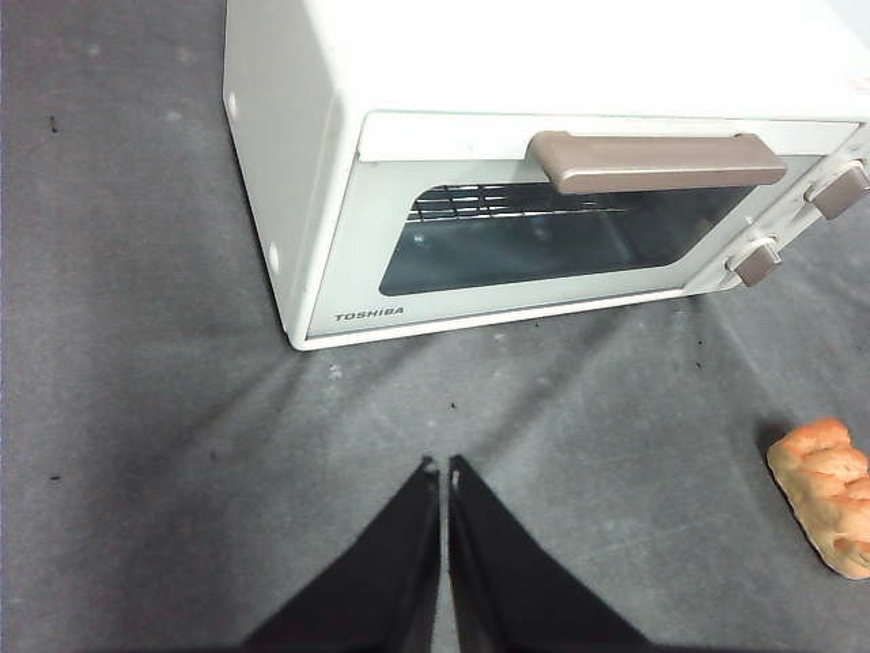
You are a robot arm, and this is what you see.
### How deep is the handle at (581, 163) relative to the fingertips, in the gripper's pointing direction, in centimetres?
The handle at (581, 163) is 13.7 centimetres ahead.

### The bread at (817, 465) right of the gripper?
yep

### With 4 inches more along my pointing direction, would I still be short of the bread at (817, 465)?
yep

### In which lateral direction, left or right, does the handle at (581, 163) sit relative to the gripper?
My answer: right.

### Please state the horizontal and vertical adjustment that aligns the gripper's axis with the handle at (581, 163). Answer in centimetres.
Shift 5.4 centimetres right and 4.7 centimetres up.

